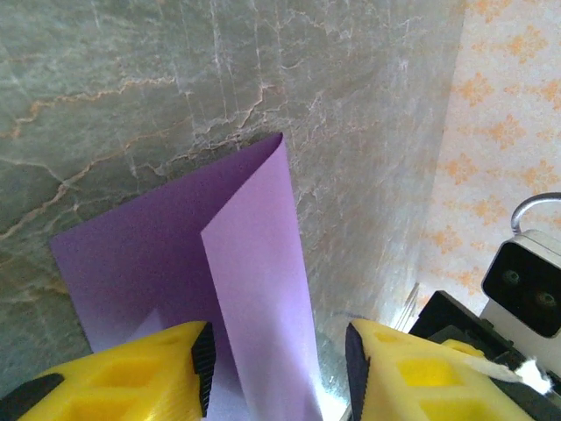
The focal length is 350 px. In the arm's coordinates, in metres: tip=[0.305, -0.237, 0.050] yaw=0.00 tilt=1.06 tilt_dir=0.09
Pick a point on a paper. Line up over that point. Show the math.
Paper: at (205, 247)
Spot straight below the gripper: (197, 306)
Gap right in the picture ≈ 0.006 m
Gap up in the picture ≈ 0.017 m
Picture right, in the arm's axes = (cos(yaw), sin(yaw)) = (cos(0.00), sin(0.00)) = (1.000, 0.000)
Picture up, in the arm's axes = (-sin(yaw), cos(yaw)) = (0.000, 1.000)
Move = gap right × picture right + gap up × picture up = 0.006 × (1.000, 0.000) + 0.017 × (0.000, 1.000) = (0.006, 0.017) m
Goal = tip + move = (0.305, -0.237) + (0.006, 0.017) = (0.311, -0.220) m
Distance to move = √(0.006² + 0.017²) = 0.018 m
Lined up already (within 0.02 m)? 0.018 < 0.02, so yes
